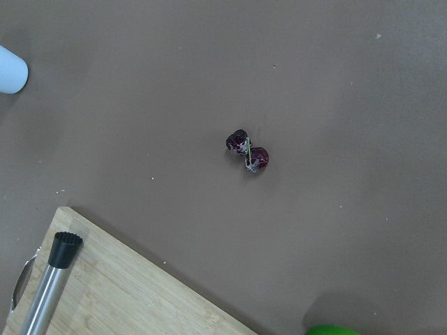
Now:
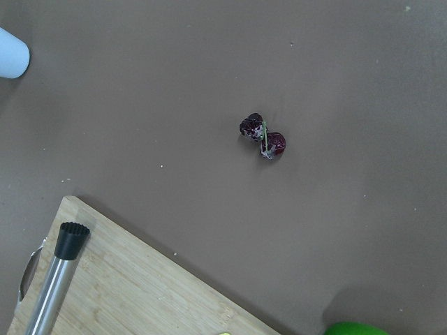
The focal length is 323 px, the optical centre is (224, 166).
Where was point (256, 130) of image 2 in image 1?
[241, 145]
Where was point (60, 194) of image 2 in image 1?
[54, 205]
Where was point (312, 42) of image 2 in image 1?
[293, 64]
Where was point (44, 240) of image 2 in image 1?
[38, 249]
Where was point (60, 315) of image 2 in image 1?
[52, 323]
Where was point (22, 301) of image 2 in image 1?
[14, 309]
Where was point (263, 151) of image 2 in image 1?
[248, 165]
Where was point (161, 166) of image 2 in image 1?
[152, 178]
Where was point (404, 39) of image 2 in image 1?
[375, 63]
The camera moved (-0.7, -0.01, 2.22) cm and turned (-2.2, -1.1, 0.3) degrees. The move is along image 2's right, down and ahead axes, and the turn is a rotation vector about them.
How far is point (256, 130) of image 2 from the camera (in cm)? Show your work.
In image 1: (241, 145)
Lens distortion: small
Without the rotation = (241, 145) rotated by (2.2, 1.1, -0.3) degrees = (247, 132)
Parallax in x = 247 - 256 = -9 px, too small to triangulate
Depth: about 31.6 cm
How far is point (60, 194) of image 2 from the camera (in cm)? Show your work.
In image 1: (54, 205)
Lens distortion: small
Without the rotation = (54, 205) rotated by (2.2, 1.1, -0.3) degrees = (63, 193)
Parallax in x = 63 - 60 = 3 px, too small to triangulate
Depth: about 42.7 cm
